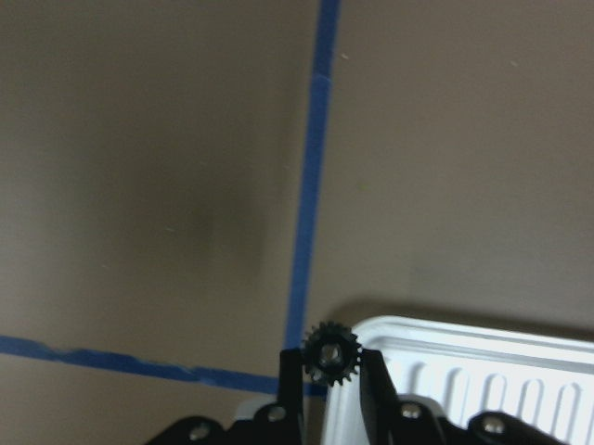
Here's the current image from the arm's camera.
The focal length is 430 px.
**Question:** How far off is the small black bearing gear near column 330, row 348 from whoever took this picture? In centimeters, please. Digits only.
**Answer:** 15.0

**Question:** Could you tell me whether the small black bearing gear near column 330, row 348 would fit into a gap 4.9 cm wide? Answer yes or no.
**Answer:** yes

